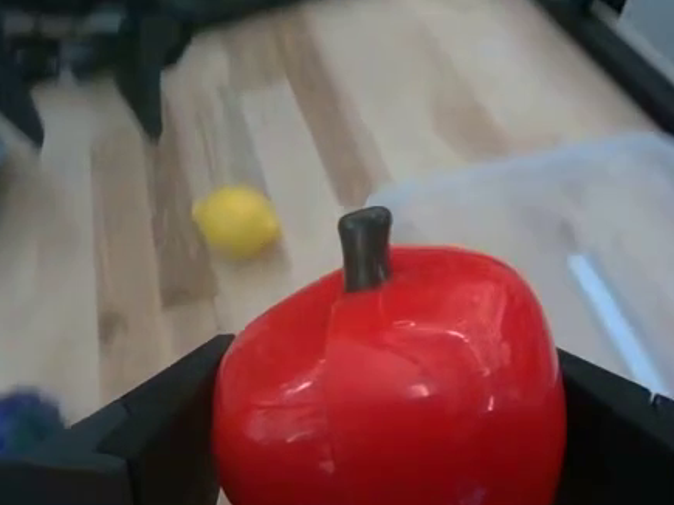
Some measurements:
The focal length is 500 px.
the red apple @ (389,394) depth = 0.06 m
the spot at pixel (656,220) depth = 0.32 m
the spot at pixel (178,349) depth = 0.31 m
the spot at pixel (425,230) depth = 0.33 m
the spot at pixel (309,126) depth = 0.40 m
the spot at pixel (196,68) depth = 0.46 m
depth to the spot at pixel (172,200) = 0.37 m
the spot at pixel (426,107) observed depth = 0.39 m
